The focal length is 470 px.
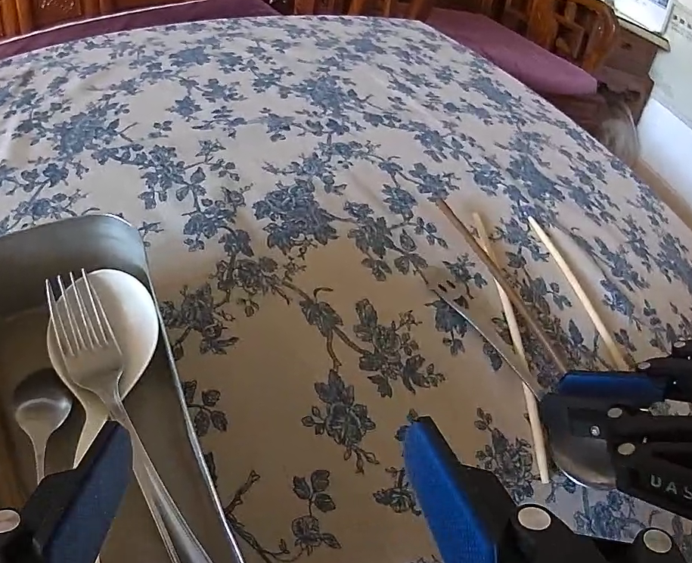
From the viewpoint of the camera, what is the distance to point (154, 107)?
37.6 cm

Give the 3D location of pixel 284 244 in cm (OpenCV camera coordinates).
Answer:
(-3.6, -2.2, 27.7)

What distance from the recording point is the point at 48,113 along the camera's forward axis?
1.160 ft

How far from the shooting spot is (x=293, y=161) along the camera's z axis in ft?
1.115

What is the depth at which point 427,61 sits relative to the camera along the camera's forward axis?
0.563 m

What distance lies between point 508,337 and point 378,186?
14.4 cm

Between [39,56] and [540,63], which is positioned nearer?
[39,56]

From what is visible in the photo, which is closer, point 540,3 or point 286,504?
point 286,504

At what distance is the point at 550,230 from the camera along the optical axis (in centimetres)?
34.1

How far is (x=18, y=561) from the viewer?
0.173ft

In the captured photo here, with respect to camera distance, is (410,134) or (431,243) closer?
(431,243)

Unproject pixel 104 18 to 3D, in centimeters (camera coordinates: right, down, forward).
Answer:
(-56.0, -66.5, 90.0)

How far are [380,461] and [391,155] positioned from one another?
0.254 meters

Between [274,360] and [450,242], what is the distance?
5.89 inches

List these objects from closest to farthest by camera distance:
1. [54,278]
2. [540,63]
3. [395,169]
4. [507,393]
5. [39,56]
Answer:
[54,278] → [507,393] → [395,169] → [39,56] → [540,63]

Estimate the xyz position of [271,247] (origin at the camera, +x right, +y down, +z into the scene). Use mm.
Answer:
(-44, -20, 273)

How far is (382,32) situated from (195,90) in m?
0.360

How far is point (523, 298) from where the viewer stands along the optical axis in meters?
0.283

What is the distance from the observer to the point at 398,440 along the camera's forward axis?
0.668 feet

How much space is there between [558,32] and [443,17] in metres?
0.397

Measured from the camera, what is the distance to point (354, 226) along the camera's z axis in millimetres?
300

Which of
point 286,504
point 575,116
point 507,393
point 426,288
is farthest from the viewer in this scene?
point 575,116

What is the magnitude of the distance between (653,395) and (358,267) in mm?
177
